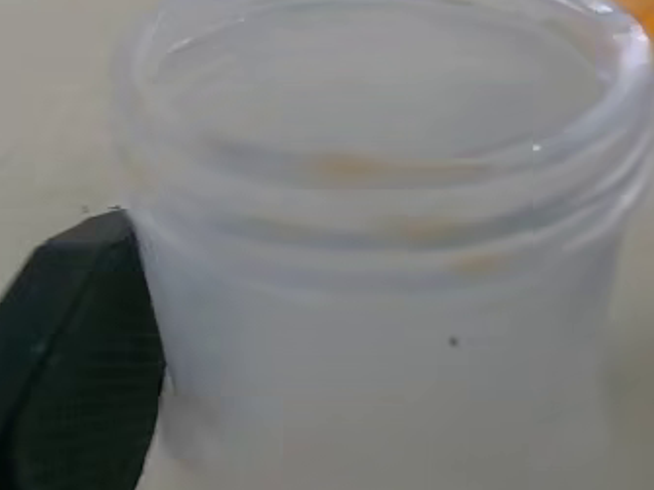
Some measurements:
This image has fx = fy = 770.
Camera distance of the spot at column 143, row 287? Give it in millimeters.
Around 85 mm
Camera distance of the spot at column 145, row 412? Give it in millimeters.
Around 84 mm
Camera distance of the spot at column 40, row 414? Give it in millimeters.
Around 65 mm
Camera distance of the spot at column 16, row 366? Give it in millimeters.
Around 65 mm
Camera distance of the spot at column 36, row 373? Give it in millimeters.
Around 65 mm
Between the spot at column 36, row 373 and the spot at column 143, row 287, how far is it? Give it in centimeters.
Around 2.1 cm
